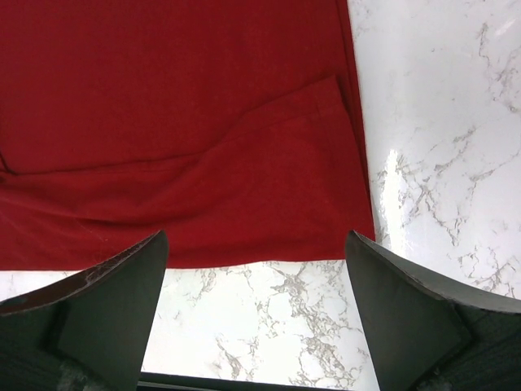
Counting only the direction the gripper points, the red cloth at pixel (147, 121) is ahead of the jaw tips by 17.4 centimetres.
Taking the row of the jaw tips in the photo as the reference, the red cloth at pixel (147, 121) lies above it.
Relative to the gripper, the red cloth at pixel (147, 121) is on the left.
